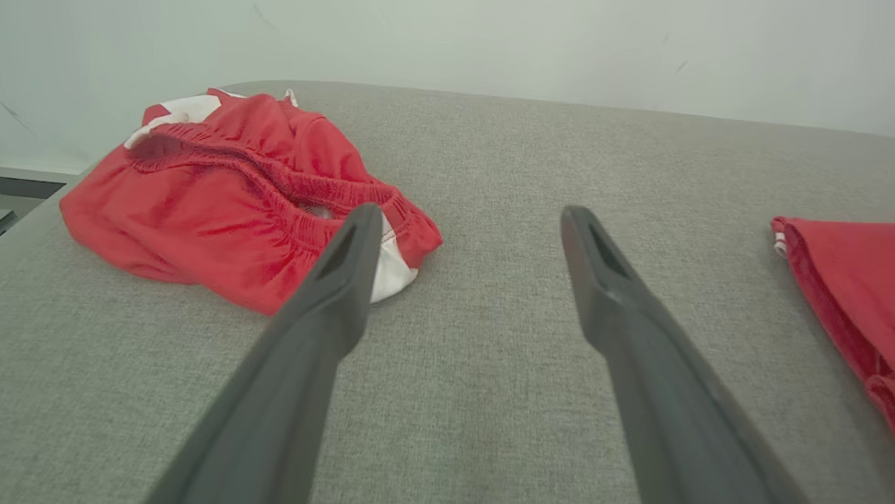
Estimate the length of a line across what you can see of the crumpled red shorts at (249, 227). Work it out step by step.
True size ≈ 11.2 cm
Edges: (196, 284), (340, 132)
Size in pixels = √((340 - 196)² + (284 - 132)²) = 209 px
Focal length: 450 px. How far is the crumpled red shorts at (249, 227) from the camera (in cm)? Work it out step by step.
Distance = focal length · true size / size in pixels = 450 · 11.2 / 209 = 24.1 cm
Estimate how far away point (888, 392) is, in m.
0.182
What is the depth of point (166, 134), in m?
0.262
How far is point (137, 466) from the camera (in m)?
0.166
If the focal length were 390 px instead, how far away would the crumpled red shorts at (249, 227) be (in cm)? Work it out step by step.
Distance = focal length · true size / size in pixels = 390 · 11.2 / 209 = 20.9 cm
